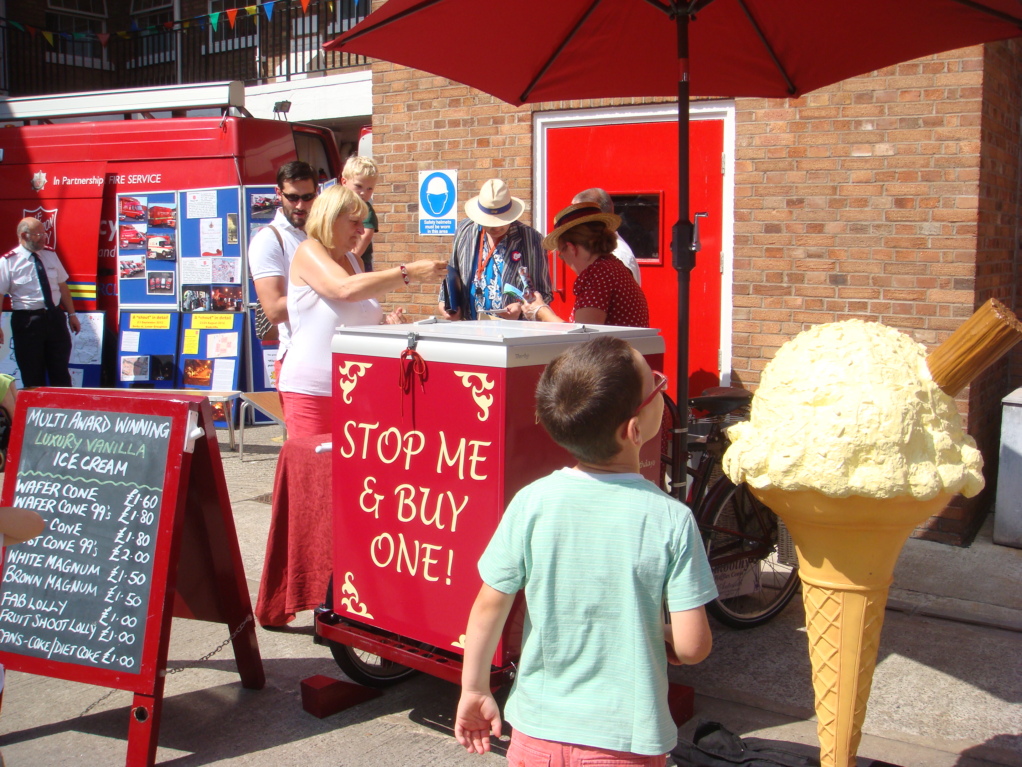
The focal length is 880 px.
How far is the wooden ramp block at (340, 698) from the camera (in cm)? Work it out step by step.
Edge pixels: (312, 715), (377, 688)
Real size: about 26.4 cm
Size in the image = sqrt((377 - 312)^2 + (715 - 688)^2) = 70 px
Depth = focal length * real size / size in the image = 880 * 26.4 / 70 = 331.9 cm
